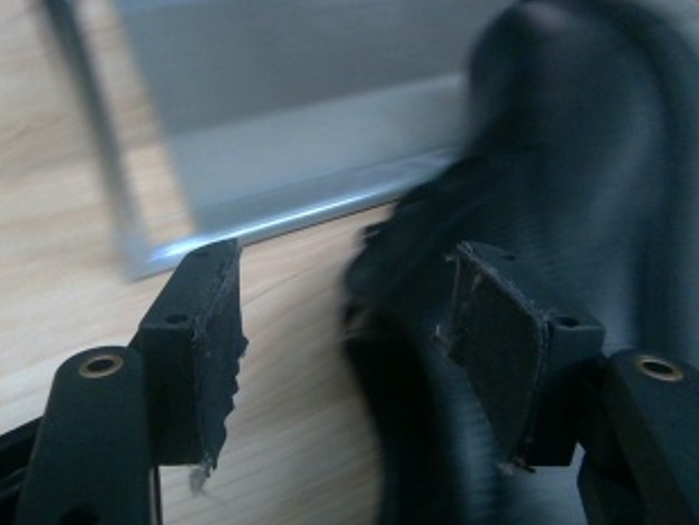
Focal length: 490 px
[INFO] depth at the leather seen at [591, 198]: 15.9 cm
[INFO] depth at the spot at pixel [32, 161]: 24.5 cm
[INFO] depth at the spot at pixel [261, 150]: 26.4 cm
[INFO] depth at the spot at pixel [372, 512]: 17.1 cm
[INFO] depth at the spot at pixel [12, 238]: 21.6 cm
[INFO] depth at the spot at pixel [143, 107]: 27.4 cm
